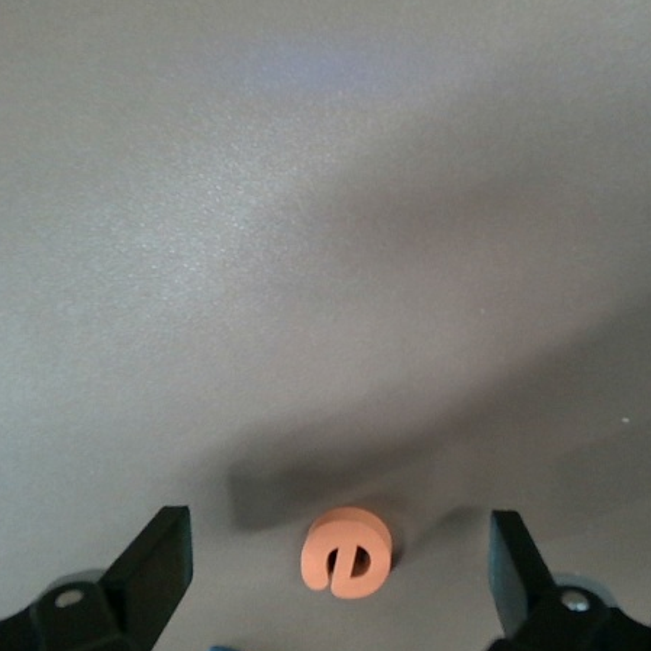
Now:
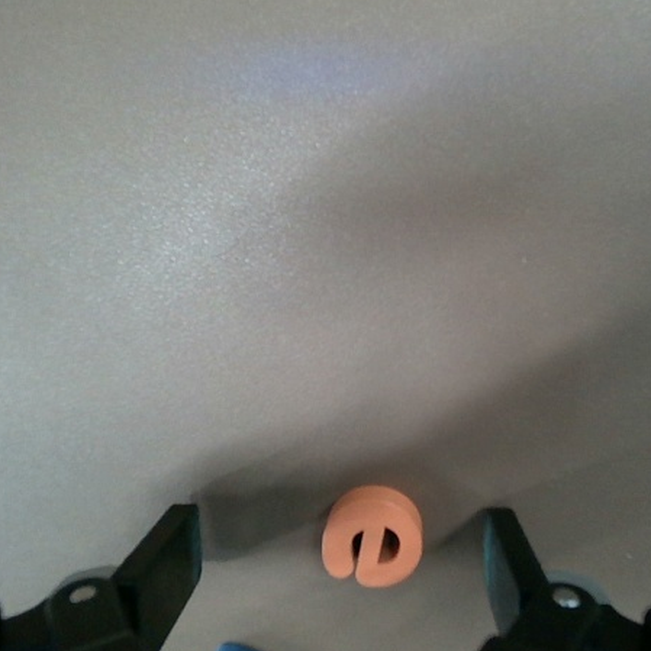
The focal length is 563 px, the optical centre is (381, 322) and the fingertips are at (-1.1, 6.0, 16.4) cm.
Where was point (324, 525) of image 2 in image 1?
[304, 541]
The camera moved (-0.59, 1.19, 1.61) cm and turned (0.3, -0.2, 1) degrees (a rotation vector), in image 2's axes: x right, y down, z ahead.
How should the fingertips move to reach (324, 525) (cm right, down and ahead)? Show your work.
Same point in image 1: (304, 541)
Lens distortion: small
Corrected for the turn = (304, 541) rotated by (-0.3, 0.2, -1) degrees = (310, 546)
Disparity in y = 546 - 525 = 21 px
Pixels from centre = 546 - 322 = 224 px
Depth = (focal length · move down - pixels from centre · move ahead) / disparity = (563 · 1.19 - 224 · 1.61) / 21 = (669.97 - 360.64) / 21 = 309.33 / 21 = 14.7 cm
Right of the camera = (x - centre x) · depth / focal length = (324 - 381) · 14.7 / 563 = -1.5 cm
Down from the camera = (y - centre y) · depth / focal length = (525 - 322) · 14.7 / 563 = 5.3 cm
Offset = (right, down, depth) - fingertips = (-1.5, 5.3, 14.7) - (-1.1, 6.0, 16.4) = (-0.4, -0.7, -1.7) cm
Is that point where the fingertips would close? yes
